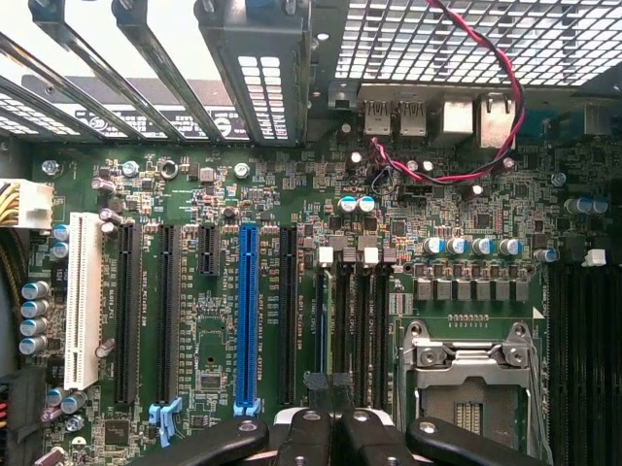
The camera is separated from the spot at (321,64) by 156mm.
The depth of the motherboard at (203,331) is 201mm.
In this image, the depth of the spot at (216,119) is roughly 170mm.
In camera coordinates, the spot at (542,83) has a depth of 171mm.
